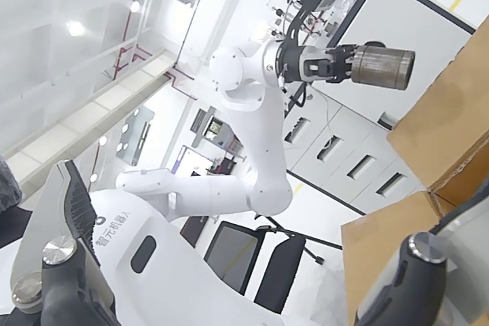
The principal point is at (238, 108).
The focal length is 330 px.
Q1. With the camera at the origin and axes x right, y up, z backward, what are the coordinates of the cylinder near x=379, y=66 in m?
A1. 0.189, 0.078, -0.435

